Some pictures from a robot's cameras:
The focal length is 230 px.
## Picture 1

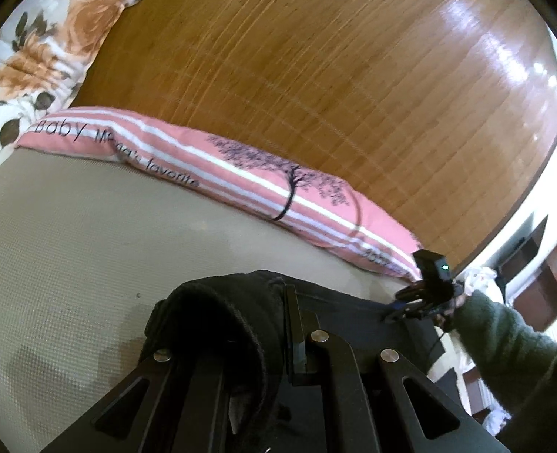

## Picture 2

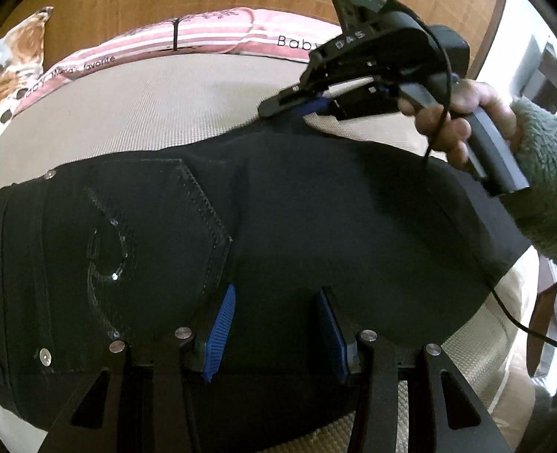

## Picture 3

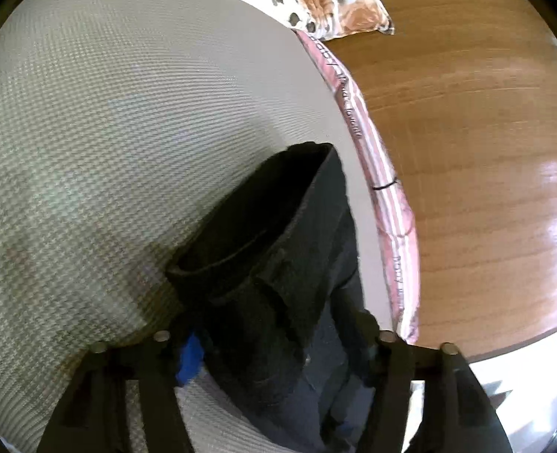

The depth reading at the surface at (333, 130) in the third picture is 38 centimetres.
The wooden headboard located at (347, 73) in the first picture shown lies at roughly 36 centimetres from the camera.
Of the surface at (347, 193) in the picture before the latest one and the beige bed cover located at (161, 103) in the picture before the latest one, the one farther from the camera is the beige bed cover located at (161, 103) in the picture before the latest one.
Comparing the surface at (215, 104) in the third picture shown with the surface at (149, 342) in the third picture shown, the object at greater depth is the surface at (215, 104) in the third picture shown.
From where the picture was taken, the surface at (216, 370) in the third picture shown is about 9 centimetres away.
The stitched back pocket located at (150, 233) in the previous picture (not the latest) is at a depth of 12 centimetres.
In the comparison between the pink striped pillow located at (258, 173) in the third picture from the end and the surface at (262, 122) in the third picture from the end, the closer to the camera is the pink striped pillow located at (258, 173) in the third picture from the end.
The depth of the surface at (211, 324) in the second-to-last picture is 8 centimetres.
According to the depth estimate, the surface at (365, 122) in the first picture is 43 centimetres from the camera.
